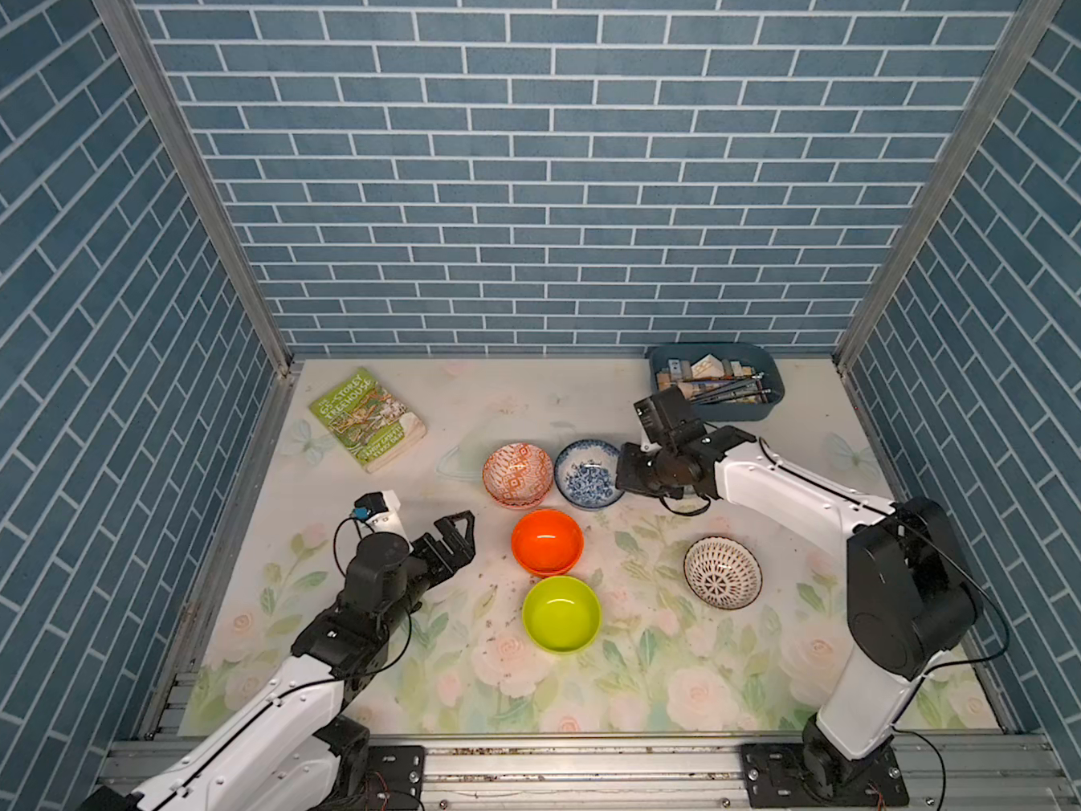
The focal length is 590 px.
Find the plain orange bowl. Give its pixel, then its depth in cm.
(546, 543), 93.4 cm
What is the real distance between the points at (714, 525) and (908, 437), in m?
0.410
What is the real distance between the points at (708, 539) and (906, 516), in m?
0.414
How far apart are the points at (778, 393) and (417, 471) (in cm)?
68.8
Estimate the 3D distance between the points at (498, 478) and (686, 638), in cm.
38.3
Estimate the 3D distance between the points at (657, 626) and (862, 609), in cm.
42.1
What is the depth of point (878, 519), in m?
0.510
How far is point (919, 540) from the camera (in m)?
0.520
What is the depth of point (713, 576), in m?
0.917
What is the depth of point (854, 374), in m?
1.270
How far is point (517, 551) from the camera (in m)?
0.915
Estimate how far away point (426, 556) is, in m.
0.740
